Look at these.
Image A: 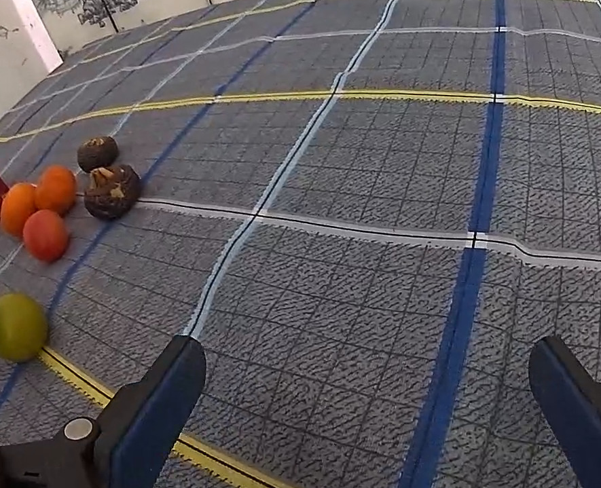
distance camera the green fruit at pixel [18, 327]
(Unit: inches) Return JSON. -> {"estimate_in": 6.9}
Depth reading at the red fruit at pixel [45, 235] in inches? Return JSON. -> {"estimate_in": 9.0}
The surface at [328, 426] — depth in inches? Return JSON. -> {"estimate_in": 5.0}
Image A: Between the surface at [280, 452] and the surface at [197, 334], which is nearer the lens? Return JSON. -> {"estimate": "surface at [280, 452]"}
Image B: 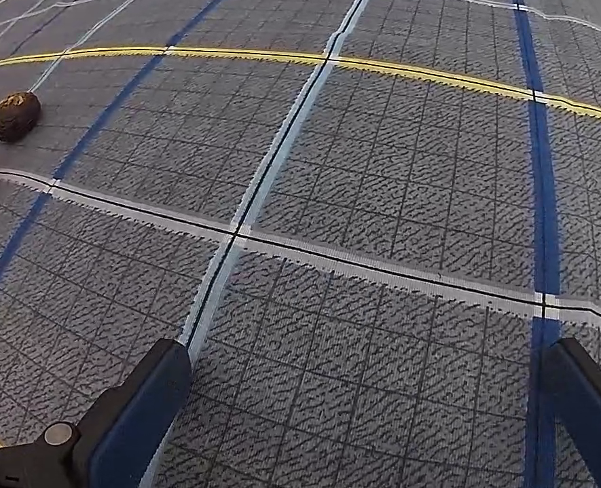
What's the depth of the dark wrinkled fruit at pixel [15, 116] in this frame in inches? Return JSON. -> {"estimate_in": 7.6}
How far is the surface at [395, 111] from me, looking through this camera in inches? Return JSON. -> {"estimate_in": 6.7}
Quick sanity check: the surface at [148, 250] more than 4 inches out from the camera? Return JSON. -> {"estimate": true}
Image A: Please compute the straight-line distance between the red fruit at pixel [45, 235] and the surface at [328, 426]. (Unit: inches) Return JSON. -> {"estimate_in": 8.1}
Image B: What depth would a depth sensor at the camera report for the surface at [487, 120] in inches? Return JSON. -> {"estimate_in": 6.3}
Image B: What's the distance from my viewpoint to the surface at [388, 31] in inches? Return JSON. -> {"estimate_in": 8.2}
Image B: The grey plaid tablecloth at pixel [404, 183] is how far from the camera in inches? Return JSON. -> {"estimate_in": 5.8}
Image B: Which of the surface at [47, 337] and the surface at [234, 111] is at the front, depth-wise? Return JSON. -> {"estimate": "surface at [47, 337]"}
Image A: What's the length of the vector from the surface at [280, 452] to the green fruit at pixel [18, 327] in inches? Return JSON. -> {"estimate_in": 5.9}
